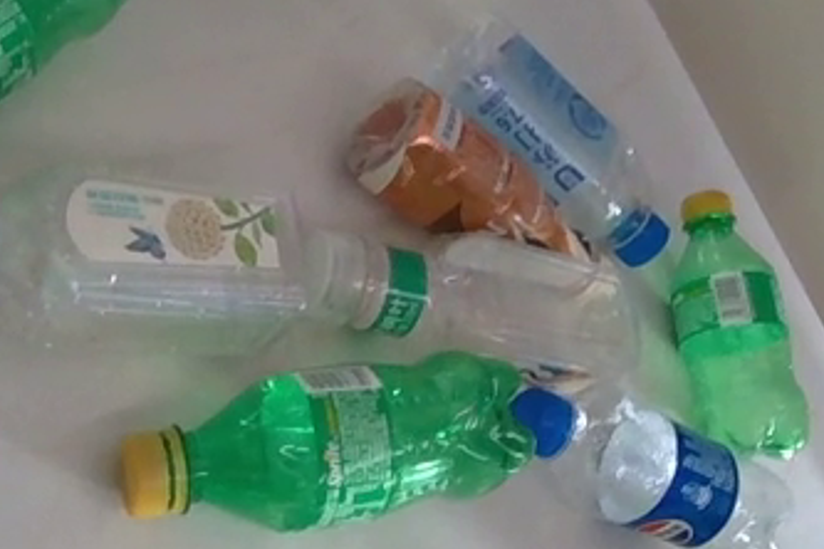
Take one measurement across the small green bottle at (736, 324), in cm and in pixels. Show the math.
Real size ≈ 6.2 cm
Opposite edges: (674, 337), (786, 315)
Apparent size = sqrt((786 - 674)^2 + (337 - 315)^2) = 114 px
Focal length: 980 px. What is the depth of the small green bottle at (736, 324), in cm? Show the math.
Distance = focal length * real size / apparent size = 980 * 6.2 / 114 = 53.3 cm
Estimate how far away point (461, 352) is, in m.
0.409
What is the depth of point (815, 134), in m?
0.736
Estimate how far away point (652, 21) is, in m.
0.710
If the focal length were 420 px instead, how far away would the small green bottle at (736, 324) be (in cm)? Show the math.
Distance = focal length * real size / apparent size = 420 * 6.2 / 114 = 22.8 cm
